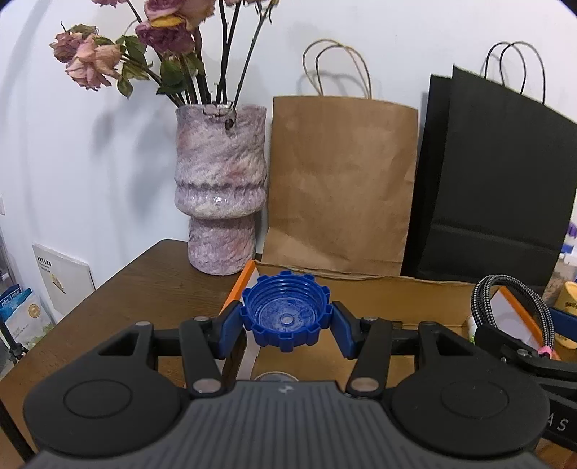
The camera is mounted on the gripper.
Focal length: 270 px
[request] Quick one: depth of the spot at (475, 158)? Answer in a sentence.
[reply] The scene depth at the spot at (475, 158) is 25.2 centimetres.
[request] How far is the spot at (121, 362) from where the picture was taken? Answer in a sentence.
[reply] From the viewpoint of this photo, the spot at (121, 362) is 6.1 centimetres away.
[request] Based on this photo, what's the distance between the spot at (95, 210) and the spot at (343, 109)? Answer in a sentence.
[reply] The distance of the spot at (95, 210) from the spot at (343, 109) is about 61.0 centimetres.
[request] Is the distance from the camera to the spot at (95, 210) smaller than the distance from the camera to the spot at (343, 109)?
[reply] no
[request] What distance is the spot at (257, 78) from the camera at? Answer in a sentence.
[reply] The spot at (257, 78) appears at a camera distance of 36.8 centimetres.
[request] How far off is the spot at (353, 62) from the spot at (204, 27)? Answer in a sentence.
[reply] A straight line from the spot at (204, 27) to the spot at (353, 62) would be 26.2 centimetres long.
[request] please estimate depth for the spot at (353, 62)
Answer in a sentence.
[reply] The spot at (353, 62) sits 33.0 centimetres from the camera.
